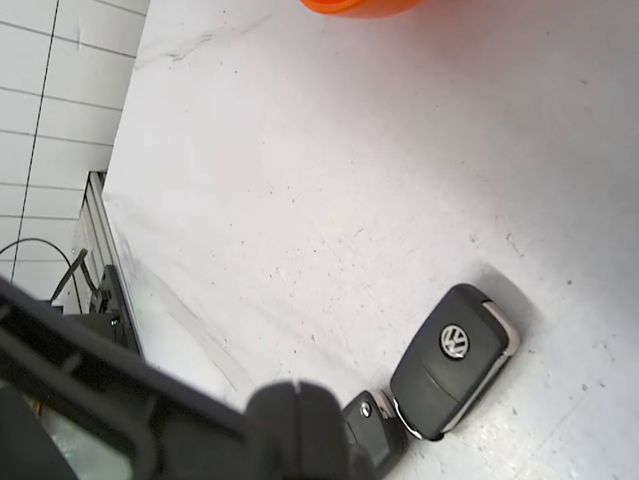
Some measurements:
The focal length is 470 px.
- From the spot at pixel x=350, y=209, how far is the spot at pixel x=293, y=93 (millimetres)?
- 100 mm
- camera-to-spot at pixel x=487, y=93 minus camera-to-spot at pixel x=588, y=348 (millimetres)?
- 33 mm
- Depth of the spot at pixel x=411, y=219 from the viewer (millimetres)?
- 244 mm
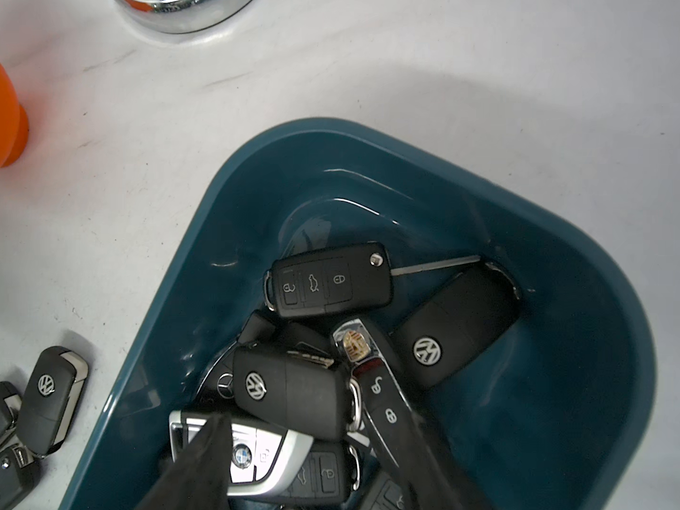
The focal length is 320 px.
- From the spot at pixel x=483, y=465, how far is the spot at pixel x=241, y=331 (millimetres)?
- 136 mm
- Depth of the spot at pixel x=296, y=309 from the viewer (millimetres)?
- 169 mm
